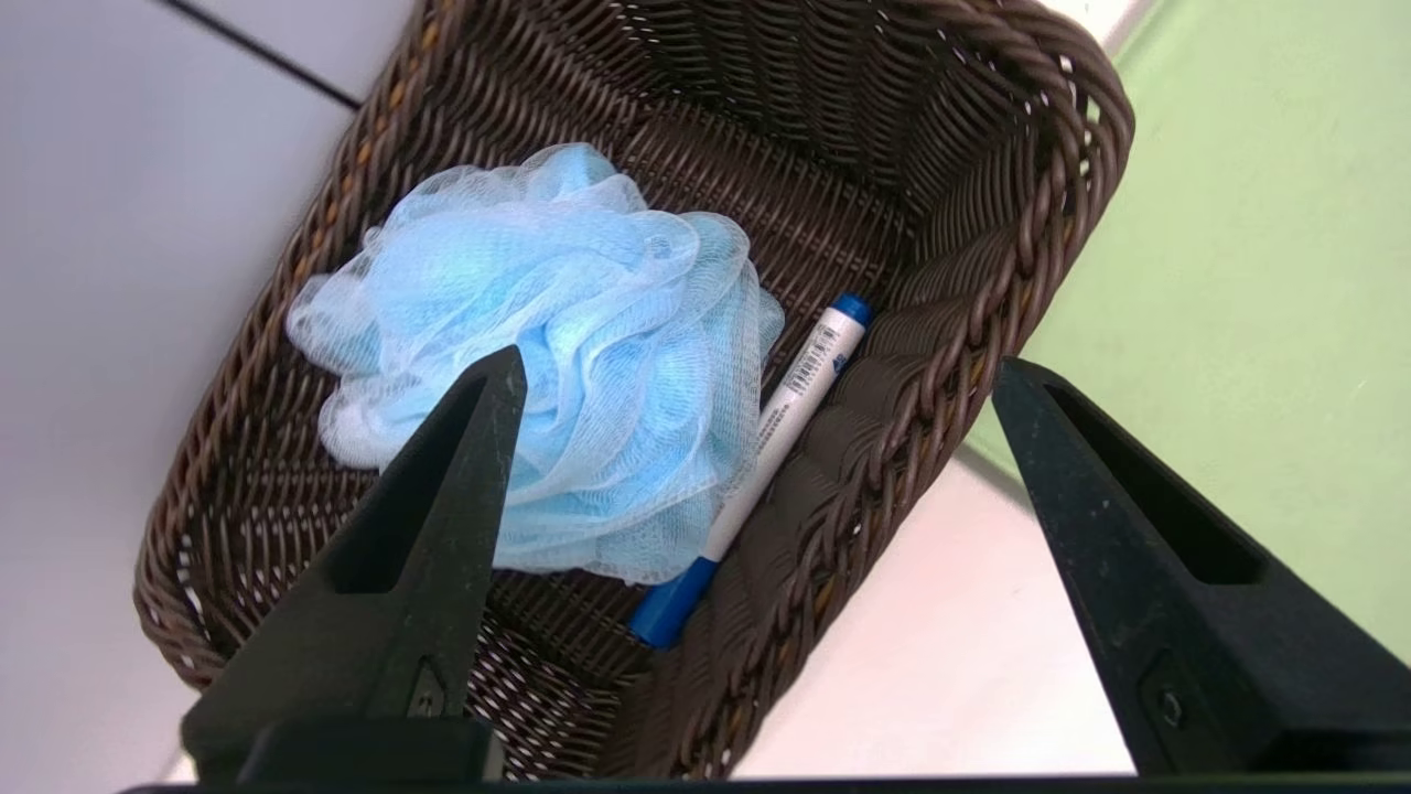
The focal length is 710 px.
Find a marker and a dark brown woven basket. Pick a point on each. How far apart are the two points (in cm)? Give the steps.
Marker: pixel (840, 329), depth ≈ 25.9 cm
Dark brown woven basket: pixel (898, 130), depth ≈ 23.5 cm
Difference across the image ≈ 6.5 cm
Depth difference = 25.9 − 23.5 = 2.4 cm
Distance = √(difference across the image² + depth difference²) = √(6.5² + 2.4²) = 6.9 cm
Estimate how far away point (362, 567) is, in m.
0.079
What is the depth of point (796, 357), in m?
0.267
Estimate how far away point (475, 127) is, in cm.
23.6
